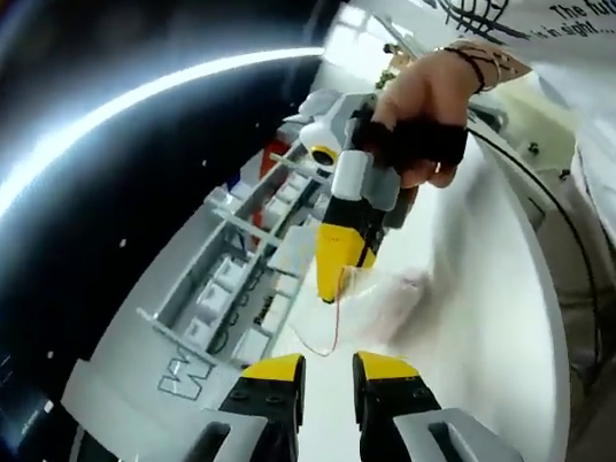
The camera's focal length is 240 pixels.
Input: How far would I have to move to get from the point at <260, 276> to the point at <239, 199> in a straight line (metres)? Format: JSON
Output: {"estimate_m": 1.10}
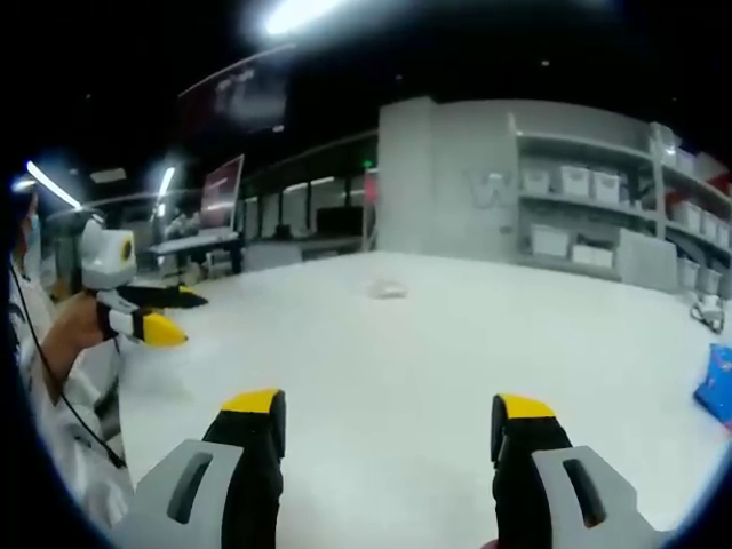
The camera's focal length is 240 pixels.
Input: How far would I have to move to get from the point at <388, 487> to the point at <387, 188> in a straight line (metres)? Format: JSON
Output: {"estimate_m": 3.05}
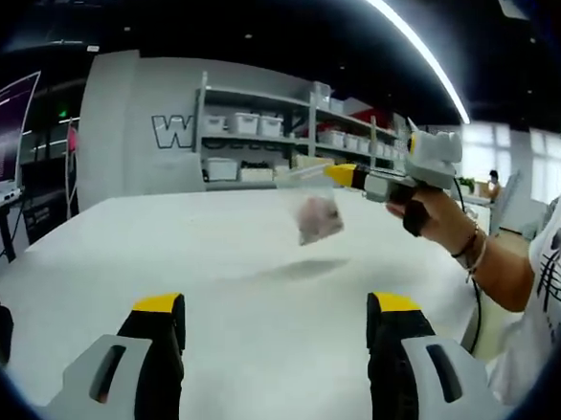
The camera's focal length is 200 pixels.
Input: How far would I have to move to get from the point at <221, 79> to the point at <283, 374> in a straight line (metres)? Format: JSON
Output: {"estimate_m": 3.37}
